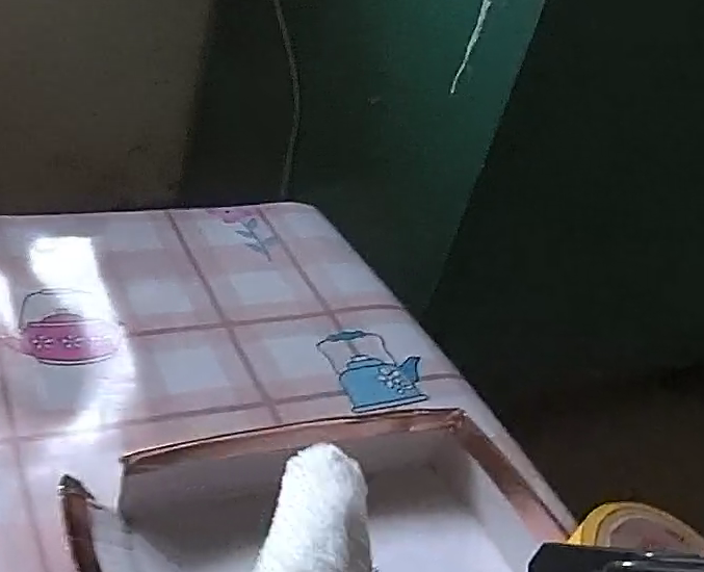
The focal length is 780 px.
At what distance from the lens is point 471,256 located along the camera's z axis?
719 mm

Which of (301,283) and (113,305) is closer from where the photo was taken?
(113,305)

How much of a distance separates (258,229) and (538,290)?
0.40 meters

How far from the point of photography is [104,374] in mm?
353

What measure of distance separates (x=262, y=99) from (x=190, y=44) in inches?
7.18

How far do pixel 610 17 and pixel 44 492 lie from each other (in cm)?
58.0

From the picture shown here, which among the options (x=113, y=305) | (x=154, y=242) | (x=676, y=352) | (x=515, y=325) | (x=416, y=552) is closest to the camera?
(x=416, y=552)

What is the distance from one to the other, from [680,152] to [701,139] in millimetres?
35

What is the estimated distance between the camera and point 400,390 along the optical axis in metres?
0.40

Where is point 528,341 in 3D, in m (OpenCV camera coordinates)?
(0.198, 0.058, 0.861)

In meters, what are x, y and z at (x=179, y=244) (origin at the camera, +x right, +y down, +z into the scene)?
(-0.103, -0.026, 0.462)

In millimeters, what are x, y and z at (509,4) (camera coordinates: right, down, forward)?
(130, -240, 617)

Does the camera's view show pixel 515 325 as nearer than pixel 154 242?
No

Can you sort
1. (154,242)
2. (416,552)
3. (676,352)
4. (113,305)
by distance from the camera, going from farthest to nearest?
(676,352)
(154,242)
(113,305)
(416,552)

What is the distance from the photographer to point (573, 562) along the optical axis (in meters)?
0.16

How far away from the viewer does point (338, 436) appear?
31.9 centimetres

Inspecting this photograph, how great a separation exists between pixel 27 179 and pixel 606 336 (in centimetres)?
79.3

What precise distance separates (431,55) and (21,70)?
1.776 ft

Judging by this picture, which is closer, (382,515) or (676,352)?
(382,515)

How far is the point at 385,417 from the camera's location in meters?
0.33

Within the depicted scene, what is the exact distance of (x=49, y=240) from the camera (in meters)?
0.43

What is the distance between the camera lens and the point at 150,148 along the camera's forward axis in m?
1.10

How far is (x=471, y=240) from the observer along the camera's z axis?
0.71 meters
